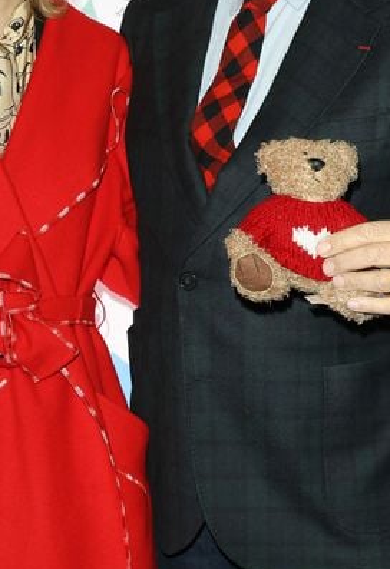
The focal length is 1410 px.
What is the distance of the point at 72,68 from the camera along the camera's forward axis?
2.16 meters

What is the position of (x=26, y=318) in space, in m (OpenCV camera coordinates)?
(-0.24, 0.05, 2.02)

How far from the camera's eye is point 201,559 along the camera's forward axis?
7.26 ft

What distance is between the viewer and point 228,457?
2103 mm

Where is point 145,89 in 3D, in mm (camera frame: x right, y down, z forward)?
(-80, -316, 2286)

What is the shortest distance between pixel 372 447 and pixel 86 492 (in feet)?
1.40

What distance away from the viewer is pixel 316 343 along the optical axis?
208cm

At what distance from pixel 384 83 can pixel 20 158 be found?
0.54 meters

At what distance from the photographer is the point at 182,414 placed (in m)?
2.16

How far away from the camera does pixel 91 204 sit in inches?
84.8

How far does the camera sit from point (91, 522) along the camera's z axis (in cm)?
208

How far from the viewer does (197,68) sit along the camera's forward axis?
223 centimetres

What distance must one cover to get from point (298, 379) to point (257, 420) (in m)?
0.09

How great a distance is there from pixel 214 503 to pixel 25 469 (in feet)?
0.96

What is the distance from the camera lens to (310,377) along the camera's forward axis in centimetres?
208

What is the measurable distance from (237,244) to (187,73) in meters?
0.54

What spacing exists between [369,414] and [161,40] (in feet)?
2.33

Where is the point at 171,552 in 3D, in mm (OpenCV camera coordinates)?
(-37, 418, 2189)
